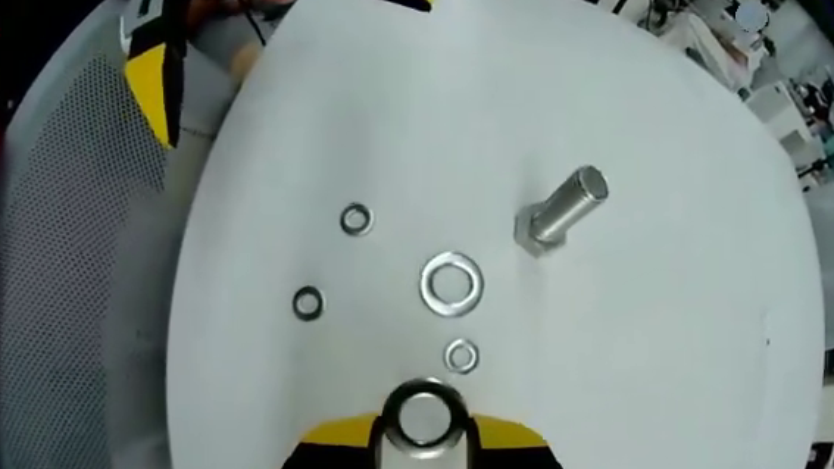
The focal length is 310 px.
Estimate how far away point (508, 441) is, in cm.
8.3
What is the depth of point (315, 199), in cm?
17.9
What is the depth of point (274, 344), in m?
0.161
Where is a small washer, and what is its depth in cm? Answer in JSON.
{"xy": [442, 308], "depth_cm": 16.9}
